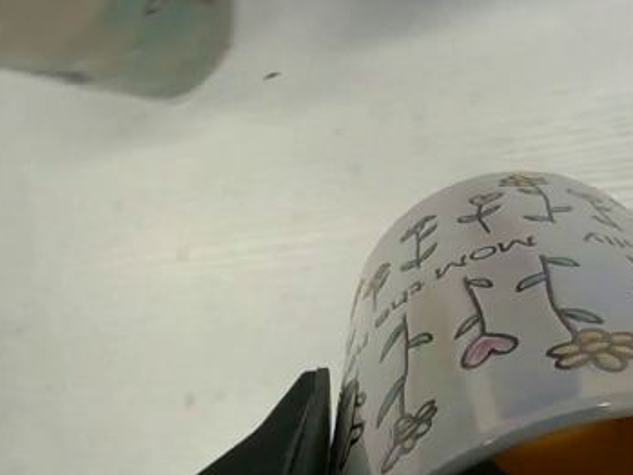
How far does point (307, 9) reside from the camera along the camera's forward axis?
0.297 m

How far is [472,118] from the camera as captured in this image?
0.268 metres

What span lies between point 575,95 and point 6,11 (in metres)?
0.187

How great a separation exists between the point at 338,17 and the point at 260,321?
12.8 centimetres

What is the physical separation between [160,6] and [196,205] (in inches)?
3.42

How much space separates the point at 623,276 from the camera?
0.108m

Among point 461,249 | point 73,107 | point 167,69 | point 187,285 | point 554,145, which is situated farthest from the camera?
point 73,107

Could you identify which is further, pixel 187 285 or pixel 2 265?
pixel 2 265

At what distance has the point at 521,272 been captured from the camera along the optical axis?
117mm

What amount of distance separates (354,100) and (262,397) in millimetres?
129

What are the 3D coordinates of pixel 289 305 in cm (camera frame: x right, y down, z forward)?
(-1.1, 2.9, 29.7)

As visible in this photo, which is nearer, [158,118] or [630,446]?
[630,446]

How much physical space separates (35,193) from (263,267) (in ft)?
0.419

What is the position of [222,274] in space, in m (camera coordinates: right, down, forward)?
(-0.040, 0.016, 0.310)

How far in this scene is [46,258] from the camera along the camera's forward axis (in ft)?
1.143

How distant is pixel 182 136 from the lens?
1.048 ft

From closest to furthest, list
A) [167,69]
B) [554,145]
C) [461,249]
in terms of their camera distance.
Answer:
[461,249] < [554,145] < [167,69]

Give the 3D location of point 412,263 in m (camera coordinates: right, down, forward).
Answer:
(0.019, 0.005, 0.138)

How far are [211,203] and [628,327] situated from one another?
23.8 cm

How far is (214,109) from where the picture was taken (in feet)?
1.028

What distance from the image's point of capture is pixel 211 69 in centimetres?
31.2

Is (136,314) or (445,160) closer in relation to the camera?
(445,160)

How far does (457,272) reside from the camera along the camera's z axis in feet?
0.410
